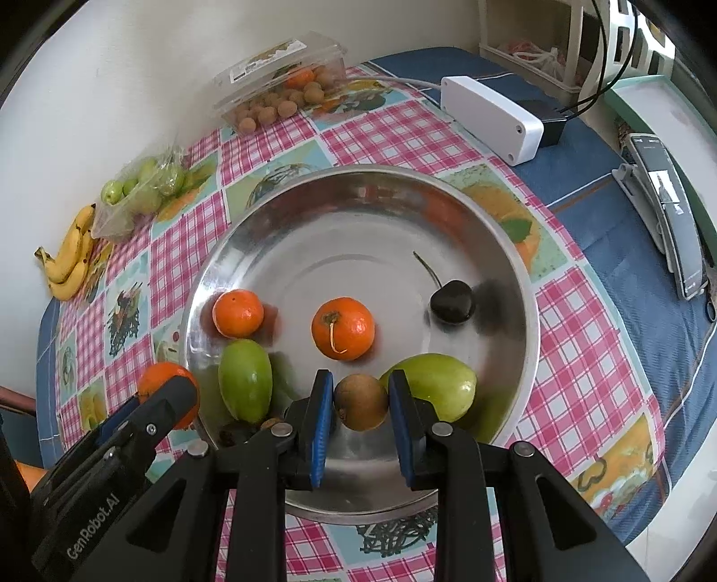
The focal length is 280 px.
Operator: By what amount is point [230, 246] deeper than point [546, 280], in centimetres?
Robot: 3.5 cm
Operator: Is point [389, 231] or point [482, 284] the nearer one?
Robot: point [482, 284]
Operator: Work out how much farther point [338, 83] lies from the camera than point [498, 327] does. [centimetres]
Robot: 13.1 cm
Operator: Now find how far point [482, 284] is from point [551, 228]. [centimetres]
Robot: 8.6 cm
